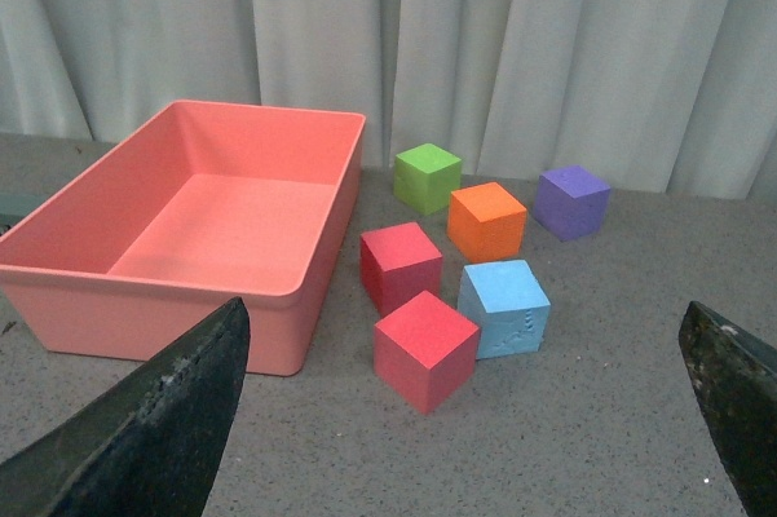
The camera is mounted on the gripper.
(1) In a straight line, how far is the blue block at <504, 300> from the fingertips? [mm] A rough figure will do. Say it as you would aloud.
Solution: Three hundred thirty-seven millimetres.
